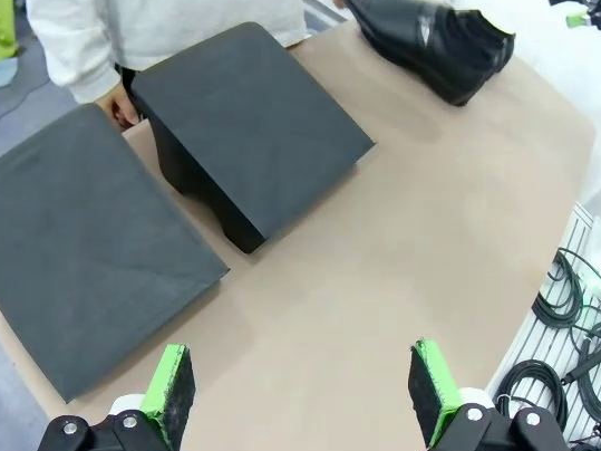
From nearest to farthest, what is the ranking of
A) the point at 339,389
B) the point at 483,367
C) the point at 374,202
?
the point at 339,389, the point at 483,367, the point at 374,202

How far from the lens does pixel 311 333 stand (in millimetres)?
449

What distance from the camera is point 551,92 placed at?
2.762 feet

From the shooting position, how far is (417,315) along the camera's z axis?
0.48 metres

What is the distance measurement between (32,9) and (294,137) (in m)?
0.42

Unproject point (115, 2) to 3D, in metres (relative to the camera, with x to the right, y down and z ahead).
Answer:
(-0.272, -0.335, 0.492)

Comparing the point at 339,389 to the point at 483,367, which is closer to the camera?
the point at 339,389

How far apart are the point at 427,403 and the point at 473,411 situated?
0.02 metres

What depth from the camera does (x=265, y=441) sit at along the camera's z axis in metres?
0.38

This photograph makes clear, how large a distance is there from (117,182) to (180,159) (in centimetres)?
9.2

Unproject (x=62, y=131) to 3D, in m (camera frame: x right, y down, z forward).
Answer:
(-0.255, -0.104, 0.375)

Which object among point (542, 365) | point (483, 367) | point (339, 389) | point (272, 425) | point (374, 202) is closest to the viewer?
point (272, 425)

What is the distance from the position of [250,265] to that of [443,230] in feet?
0.92

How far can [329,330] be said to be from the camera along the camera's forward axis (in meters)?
0.45

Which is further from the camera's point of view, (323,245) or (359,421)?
(323,245)

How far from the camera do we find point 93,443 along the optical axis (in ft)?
0.27

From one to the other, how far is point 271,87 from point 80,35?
0.944 feet

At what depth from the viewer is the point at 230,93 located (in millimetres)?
470

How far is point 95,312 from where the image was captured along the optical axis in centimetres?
34.1

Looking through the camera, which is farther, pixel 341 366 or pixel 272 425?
pixel 341 366

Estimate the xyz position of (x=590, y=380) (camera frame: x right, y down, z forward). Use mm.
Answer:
(604, 311, 635)

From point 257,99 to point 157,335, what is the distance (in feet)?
0.99

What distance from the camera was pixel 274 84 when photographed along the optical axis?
0.50 m
